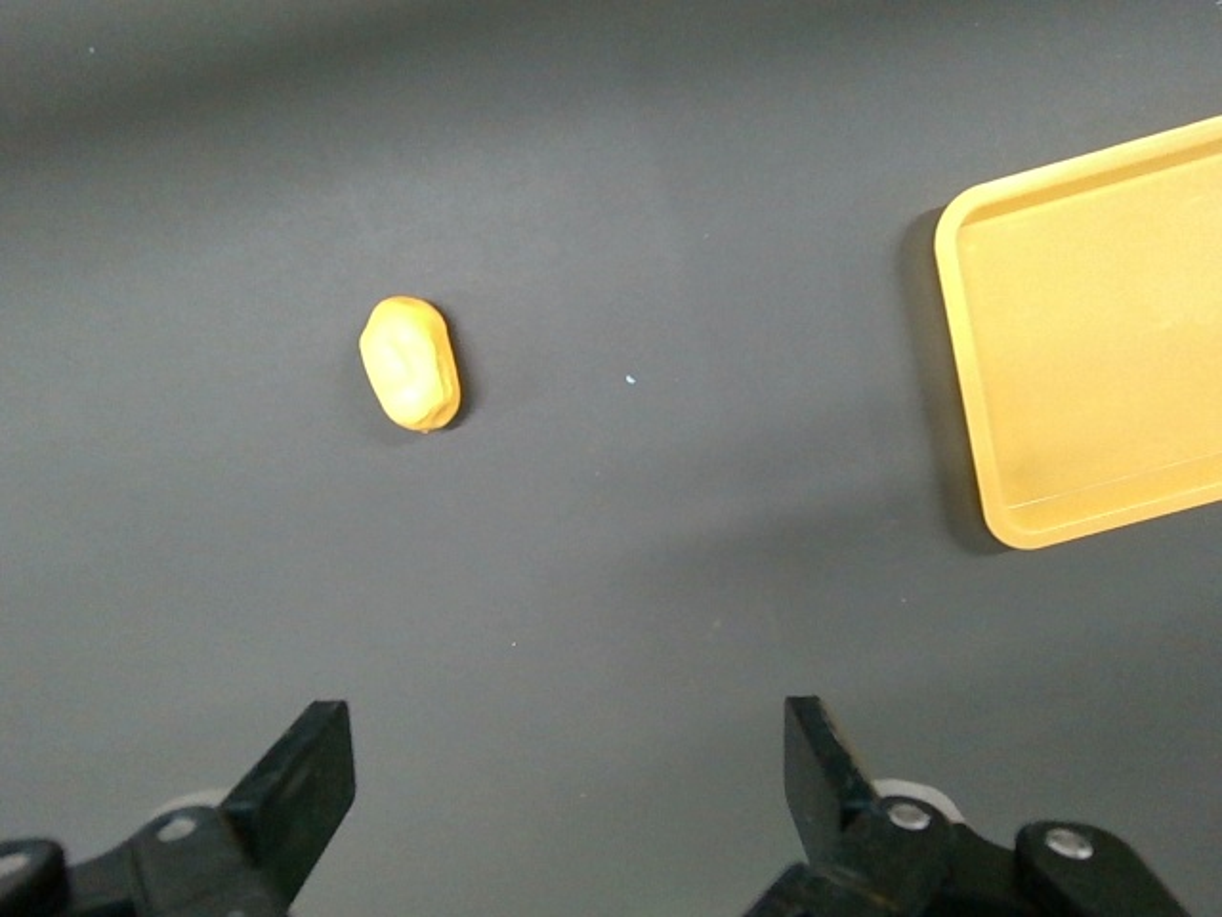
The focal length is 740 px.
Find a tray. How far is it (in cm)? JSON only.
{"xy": [1079, 266], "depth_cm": 52.0}
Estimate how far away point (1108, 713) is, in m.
0.593
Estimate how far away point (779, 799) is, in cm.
60.5
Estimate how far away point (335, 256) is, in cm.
52.4
